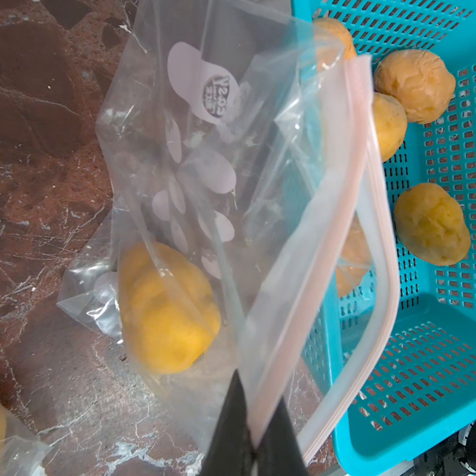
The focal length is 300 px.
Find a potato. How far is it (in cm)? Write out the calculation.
Position in the image: (432, 232)
Endpoints: (416, 185), (444, 265)
Span in pixels = sqrt((444 - 416)^2 + (265 - 185)^2) = 85 px
True span: about 8.6 cm
Distance from the camera = focal length * true span / span in pixels = 300 * 8.6 / 85 = 30.4 cm
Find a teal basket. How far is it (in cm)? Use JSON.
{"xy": [462, 355], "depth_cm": 30.6}
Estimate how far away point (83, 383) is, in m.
0.229
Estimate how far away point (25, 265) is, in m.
0.215
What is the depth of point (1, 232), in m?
0.210
